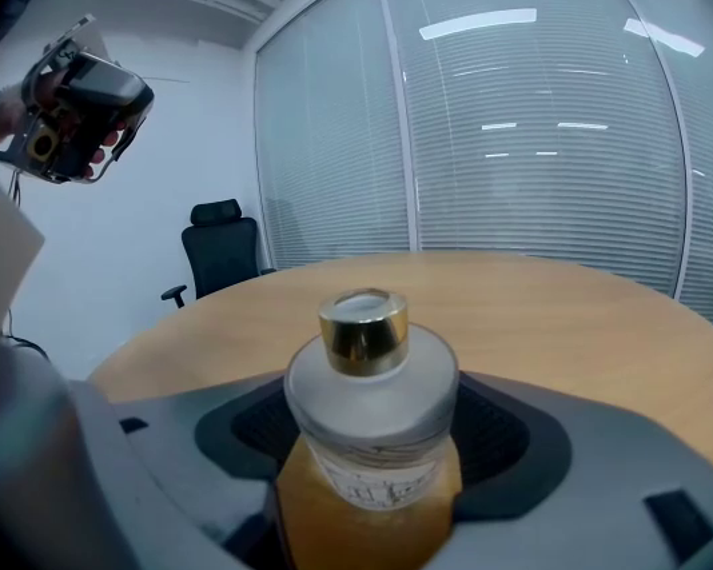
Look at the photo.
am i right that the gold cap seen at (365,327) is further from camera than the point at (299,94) no
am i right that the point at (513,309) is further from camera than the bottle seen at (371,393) yes
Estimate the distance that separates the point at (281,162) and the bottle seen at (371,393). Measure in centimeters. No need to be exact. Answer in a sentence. The point at (281,162) and the bottle seen at (371,393) are 138 centimeters apart.
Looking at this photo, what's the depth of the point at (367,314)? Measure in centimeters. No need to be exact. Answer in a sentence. Relative to the camera, the point at (367,314) sits at a depth of 6 centimeters.
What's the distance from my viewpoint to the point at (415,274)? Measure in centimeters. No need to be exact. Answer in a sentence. From the lens, the point at (415,274) is about 45 centimeters away.
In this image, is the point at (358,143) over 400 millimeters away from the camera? yes
